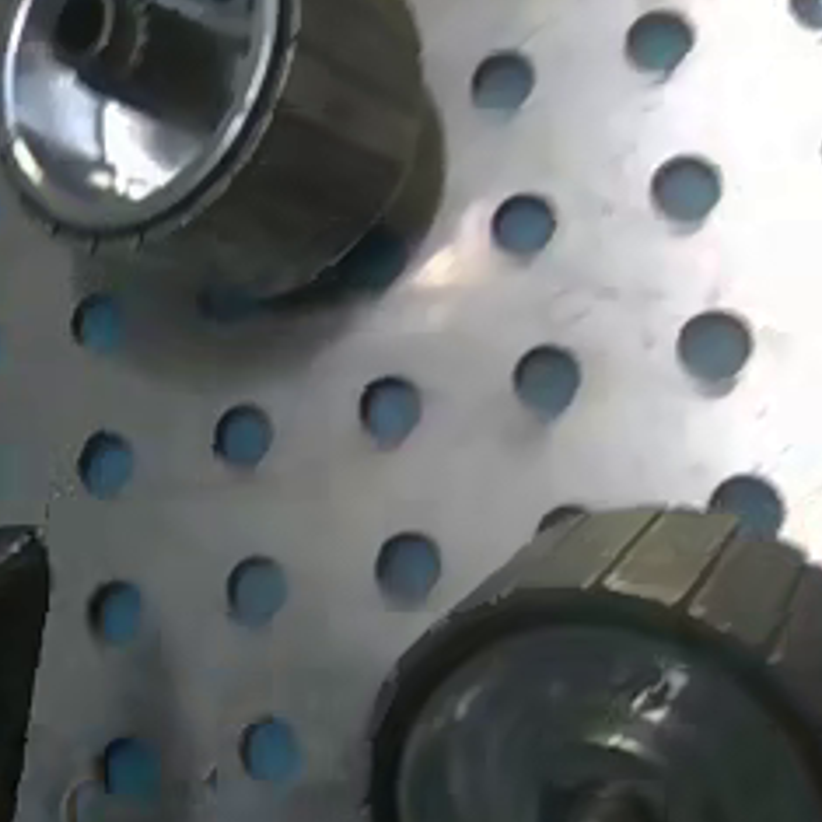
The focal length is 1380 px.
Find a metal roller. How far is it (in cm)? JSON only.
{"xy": [208, 50], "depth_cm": 12.2}
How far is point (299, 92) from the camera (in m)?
0.117
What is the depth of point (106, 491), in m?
0.143
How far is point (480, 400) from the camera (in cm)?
13.0
